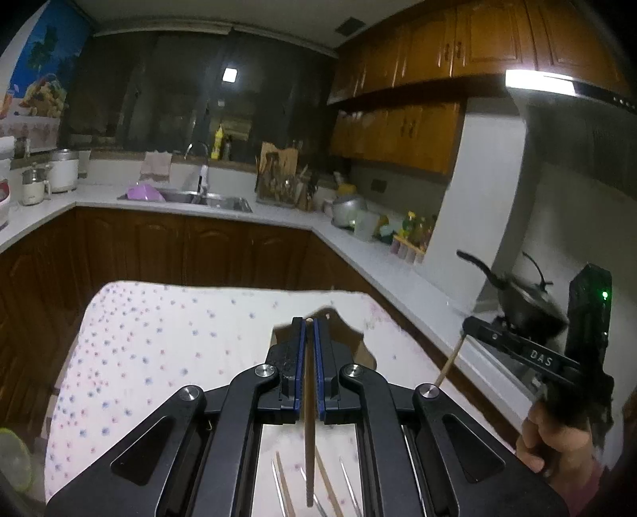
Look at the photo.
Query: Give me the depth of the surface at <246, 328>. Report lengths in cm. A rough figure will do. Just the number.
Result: 52
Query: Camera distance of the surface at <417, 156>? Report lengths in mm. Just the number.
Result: 1031
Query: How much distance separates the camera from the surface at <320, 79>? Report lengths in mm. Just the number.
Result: 1686
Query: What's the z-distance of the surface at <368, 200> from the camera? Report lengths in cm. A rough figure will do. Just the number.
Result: 183
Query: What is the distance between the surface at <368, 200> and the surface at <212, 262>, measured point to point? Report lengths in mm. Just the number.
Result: 1233
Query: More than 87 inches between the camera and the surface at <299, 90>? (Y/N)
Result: N.
